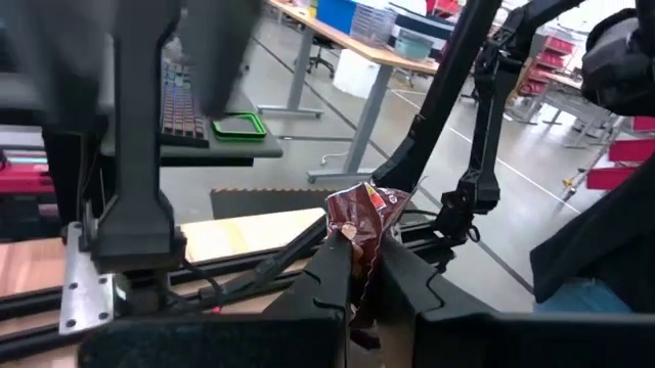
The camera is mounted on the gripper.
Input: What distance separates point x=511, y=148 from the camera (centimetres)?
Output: The depth is 423.8 centimetres.
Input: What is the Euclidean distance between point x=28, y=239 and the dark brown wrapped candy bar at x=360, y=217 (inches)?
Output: Estimated: 65.8 inches.
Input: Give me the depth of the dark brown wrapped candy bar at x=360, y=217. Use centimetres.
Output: It's about 10.4 centimetres away.
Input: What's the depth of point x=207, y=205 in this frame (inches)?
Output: Approximately 76.7 inches.
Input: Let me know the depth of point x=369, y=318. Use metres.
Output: Its depth is about 0.092 metres.
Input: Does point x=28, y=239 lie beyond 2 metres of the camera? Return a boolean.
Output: false
